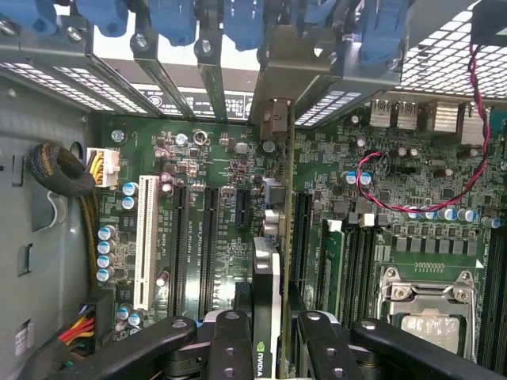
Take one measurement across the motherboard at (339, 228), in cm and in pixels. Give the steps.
True span ≈ 27.4 cm
Edge pixels: (101, 215), (490, 237)
Span in pixels = sqrt((490 - 101)^2 + (237 - 215)^2) = 390 px
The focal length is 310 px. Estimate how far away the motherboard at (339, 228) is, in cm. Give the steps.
Depth = focal length * true span / span in pixels = 310 * 27.4 / 390 = 21.8 cm
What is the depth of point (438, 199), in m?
0.219
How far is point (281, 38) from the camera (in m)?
0.099
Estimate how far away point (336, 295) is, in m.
0.191
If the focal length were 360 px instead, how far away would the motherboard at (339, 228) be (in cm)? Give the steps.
Depth = focal length * true span / span in pixels = 360 * 27.4 / 390 = 25.3 cm
